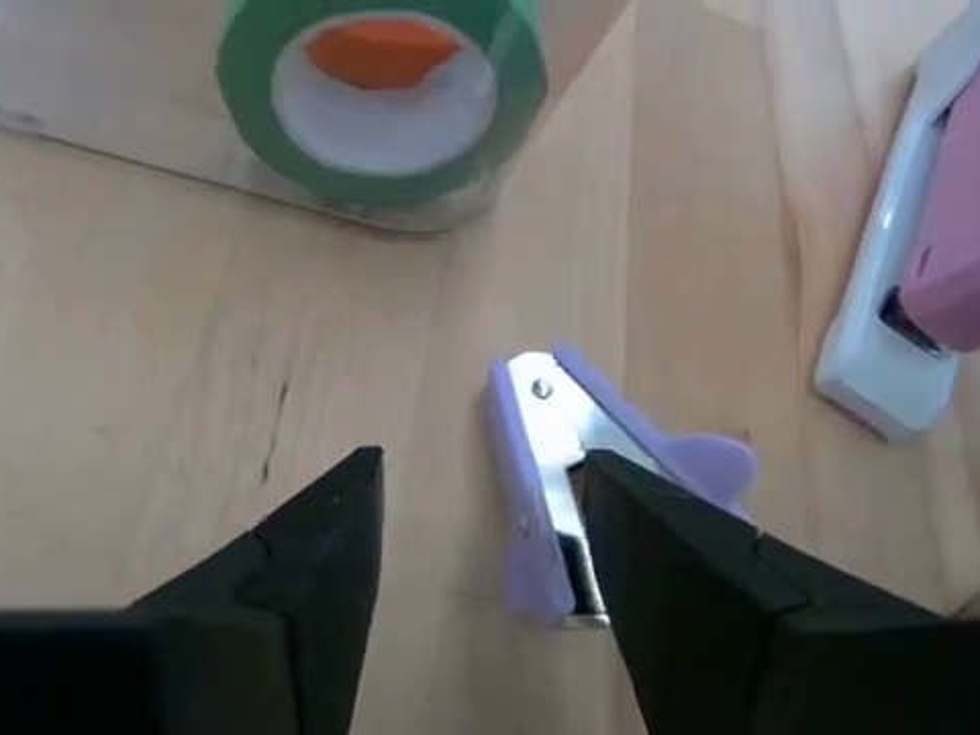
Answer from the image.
Pushed sideways the short way to the frame's border, which border does the pink stapler seen at (968, 272) hit, right or left?
Options: left | right
Answer: right
After rotating the image 360 degrees, does the purple staple remover seen at (560, 411) appear to the left of the pink stapler seen at (968, 272)?
Options: no | yes
Answer: yes
